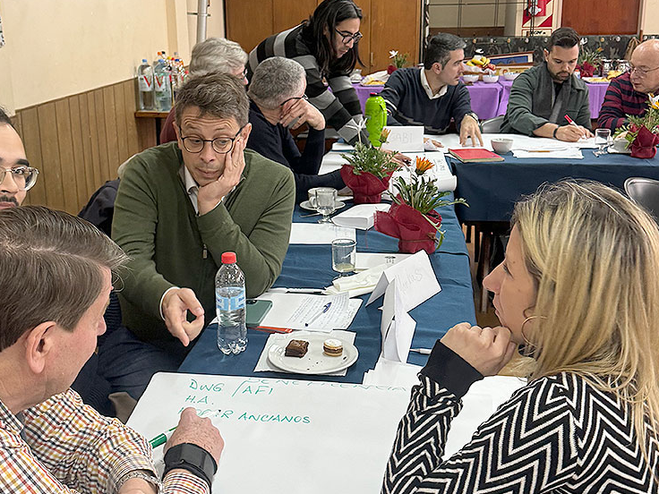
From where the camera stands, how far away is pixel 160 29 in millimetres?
5913

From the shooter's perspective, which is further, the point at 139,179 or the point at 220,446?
the point at 139,179

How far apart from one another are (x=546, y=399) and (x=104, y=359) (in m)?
1.45

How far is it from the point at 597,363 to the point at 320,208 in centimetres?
183

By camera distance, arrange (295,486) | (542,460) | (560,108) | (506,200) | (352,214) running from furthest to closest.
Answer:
(560,108) > (506,200) > (352,214) > (295,486) > (542,460)

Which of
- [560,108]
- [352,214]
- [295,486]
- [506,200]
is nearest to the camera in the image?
[295,486]

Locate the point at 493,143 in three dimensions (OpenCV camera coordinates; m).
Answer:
(0.93, -0.58, 4.21)

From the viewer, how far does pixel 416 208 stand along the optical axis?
8.12 ft

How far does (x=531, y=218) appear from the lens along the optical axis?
1167 mm

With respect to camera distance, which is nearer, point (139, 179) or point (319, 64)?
point (139, 179)

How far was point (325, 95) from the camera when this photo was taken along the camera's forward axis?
4.25 m

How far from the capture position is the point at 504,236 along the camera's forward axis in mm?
3678

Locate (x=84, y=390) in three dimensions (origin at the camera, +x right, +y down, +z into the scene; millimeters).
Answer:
(-618, 363, 1838)

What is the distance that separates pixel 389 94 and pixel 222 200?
9.72 feet

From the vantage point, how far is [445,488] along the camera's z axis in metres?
1.10

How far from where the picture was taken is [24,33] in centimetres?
382

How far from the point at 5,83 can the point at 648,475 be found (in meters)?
3.41

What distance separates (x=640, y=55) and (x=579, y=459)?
4172 millimetres

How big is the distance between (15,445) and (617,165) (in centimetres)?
360

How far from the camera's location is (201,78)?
86.2 inches

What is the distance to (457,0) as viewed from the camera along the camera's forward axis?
10.0 metres

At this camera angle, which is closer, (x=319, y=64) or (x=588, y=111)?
(x=319, y=64)

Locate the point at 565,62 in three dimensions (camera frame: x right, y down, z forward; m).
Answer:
(1.55, -1.21, 4.91)
